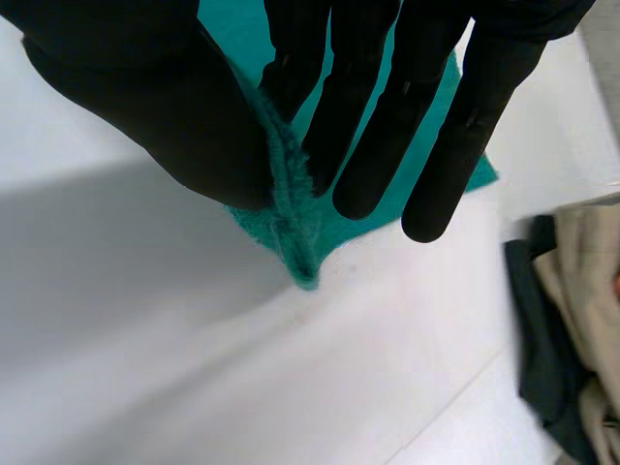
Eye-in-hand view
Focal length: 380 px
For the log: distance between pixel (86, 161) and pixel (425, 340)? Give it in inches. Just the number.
10.4
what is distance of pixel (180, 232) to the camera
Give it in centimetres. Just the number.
21.4
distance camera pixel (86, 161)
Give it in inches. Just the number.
7.7
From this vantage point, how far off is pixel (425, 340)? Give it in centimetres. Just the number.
30.1
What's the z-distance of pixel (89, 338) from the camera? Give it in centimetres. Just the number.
18.3
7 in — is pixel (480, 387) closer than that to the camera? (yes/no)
no
